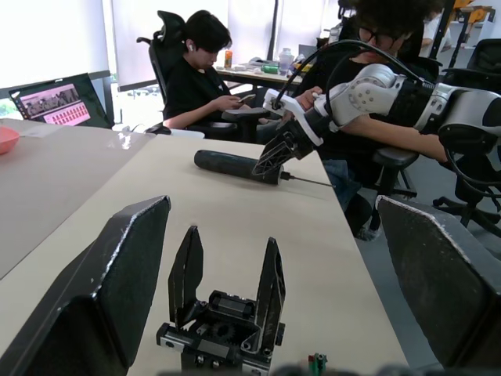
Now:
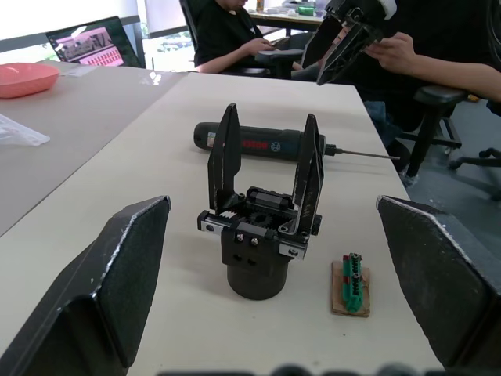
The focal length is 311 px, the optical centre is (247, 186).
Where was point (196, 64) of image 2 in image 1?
[165, 118]
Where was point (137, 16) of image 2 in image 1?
[107, 71]
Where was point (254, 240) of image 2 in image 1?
[216, 363]
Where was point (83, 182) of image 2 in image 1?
[34, 270]
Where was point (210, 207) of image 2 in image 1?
[171, 320]
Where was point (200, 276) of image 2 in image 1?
out of view
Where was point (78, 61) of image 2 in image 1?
[42, 118]
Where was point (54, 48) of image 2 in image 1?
[17, 105]
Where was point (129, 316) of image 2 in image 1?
on the gripper
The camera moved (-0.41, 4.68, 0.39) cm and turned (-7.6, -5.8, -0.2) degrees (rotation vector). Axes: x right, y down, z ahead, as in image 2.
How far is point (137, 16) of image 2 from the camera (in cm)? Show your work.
Match in image 1: (107, 71)
Lens distortion: small
Corrected for the turn = (107, 71) rotated by (7.6, 5.8, 0.2) degrees = (137, 27)
Shift in y = 27 - 16 = 11 px
Pixels from centre = 27 - 186 = -159 px
Depth = (focal length * move down - pixels from centre * move ahead) / shift = (311 * 4.68 - (-159) * 0.39) / 11 = (1455.48 - (-62.01)) / 11 = 1517.49 / 11 = 138.0 cm
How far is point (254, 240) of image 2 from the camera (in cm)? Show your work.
Match in image 1: (216, 363)
Lens distortion: small
Corrected for the turn = (216, 363) rotated by (7.6, 5.8, 0.2) degrees = (248, 311)
Shift in y = 311 - 240 = 71 px
Pixels from centre = 311 - 186 = 125 px
Depth = (focal length * move down - pixels from centre * move ahead) / shift = (311 * 4.68 - 125 * 0.39) / 71 = (1455.48 - 48.75) / 71 = 1406.73 / 71 = 19.8 cm
